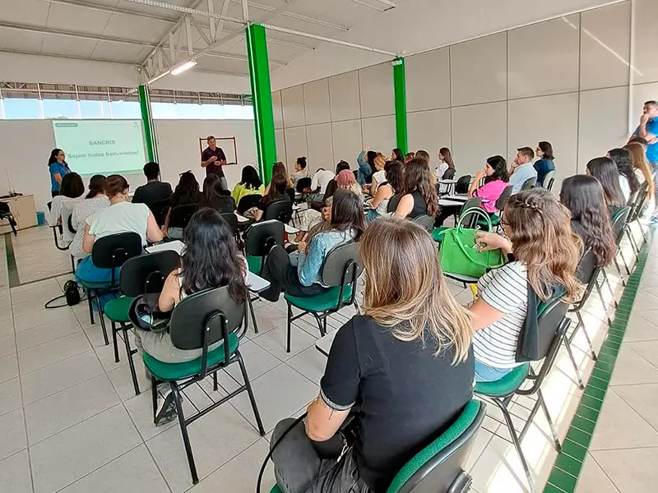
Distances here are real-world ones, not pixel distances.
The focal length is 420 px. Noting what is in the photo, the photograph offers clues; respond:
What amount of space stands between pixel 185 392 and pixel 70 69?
9944mm

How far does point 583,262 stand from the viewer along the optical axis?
2211 millimetres

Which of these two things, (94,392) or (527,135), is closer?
(94,392)

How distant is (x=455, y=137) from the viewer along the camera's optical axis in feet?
27.6

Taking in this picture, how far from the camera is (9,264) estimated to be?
5895 millimetres

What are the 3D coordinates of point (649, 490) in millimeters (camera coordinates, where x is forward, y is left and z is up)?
(1654, -1273, -972)

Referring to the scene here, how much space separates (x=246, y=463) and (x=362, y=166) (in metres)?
6.73

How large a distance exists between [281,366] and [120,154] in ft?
32.1

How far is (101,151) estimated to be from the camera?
10234mm

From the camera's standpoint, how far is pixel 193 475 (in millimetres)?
1844

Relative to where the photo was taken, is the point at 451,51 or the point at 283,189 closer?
the point at 283,189

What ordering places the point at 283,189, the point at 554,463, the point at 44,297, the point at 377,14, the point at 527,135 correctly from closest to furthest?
the point at 554,463 → the point at 44,297 → the point at 283,189 → the point at 527,135 → the point at 377,14

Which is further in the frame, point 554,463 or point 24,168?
point 24,168

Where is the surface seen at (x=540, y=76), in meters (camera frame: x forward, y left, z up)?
(7.07, -3.60, 2.90)

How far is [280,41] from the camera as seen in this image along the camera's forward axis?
33.0ft

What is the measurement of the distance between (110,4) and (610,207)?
810 cm

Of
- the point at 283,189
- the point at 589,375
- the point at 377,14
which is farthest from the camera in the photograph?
the point at 377,14

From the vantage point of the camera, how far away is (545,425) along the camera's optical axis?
2057 millimetres

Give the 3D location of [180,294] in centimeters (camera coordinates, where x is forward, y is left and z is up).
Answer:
(194, 69, -22)

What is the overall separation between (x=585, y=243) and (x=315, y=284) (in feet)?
5.10

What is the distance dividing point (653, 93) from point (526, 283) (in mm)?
6453

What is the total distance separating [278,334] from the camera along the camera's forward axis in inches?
127

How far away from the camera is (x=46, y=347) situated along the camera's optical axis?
3.18 m
